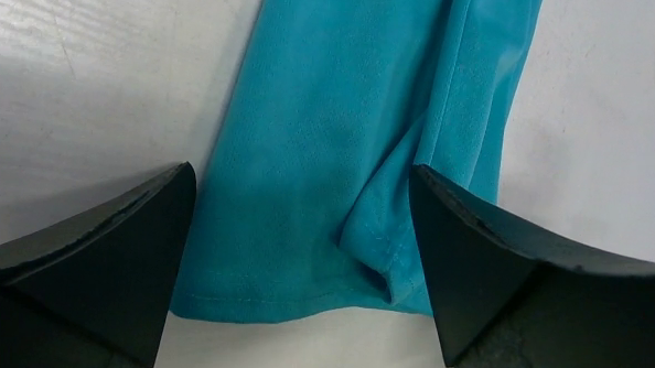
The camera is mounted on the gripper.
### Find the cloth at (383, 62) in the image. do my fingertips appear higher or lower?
lower

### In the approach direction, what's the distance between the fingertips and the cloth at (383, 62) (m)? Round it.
0.06 m

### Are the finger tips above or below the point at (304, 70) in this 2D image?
below

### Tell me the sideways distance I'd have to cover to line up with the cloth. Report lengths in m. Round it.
right by 0.03 m

